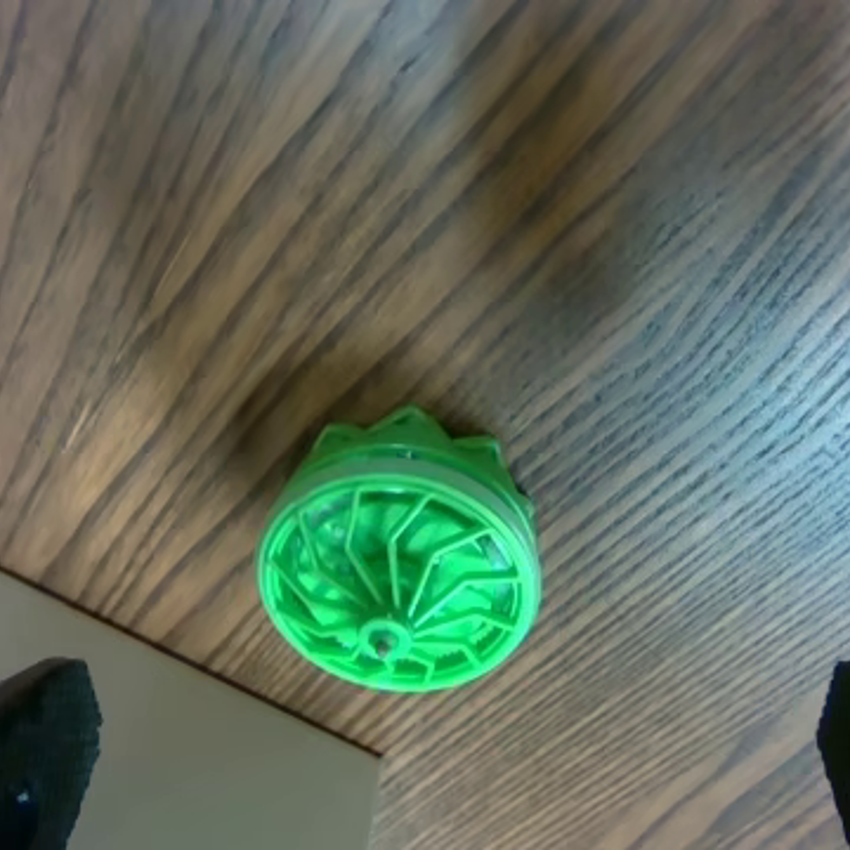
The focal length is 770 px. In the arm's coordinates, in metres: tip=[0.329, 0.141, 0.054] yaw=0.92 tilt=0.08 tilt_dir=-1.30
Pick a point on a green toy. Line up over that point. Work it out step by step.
Green toy: at (397, 546)
Spot straight below the gripper: (458, 523)
Error right in the image ≈ -0.010 m
Error up in the image ≈ -0.005 m
Image right, in the arm's axes = (cos(yaw), sin(yaw)) = (cos(0.92), sin(0.92)) = (0.606, 0.796)
Image up, in the arm's axes = (-sin(yaw), cos(yaw)) = (-0.796, 0.606)
Move = error right * image right + error up * image up = -0.010 * (0.606, 0.796) + (-0.005) * (-0.796, 0.606) = (-0.002, -0.011) m
New position = tip + move = (0.329, 0.141) + (-0.002, -0.011) = (0.327, 0.130) m
Length of the move = sqrt((-0.002)^2 + (-0.011)^2) = 0.011 m
Lined up before moving (within 0.02 m)? 0.011 < 0.02, so yes
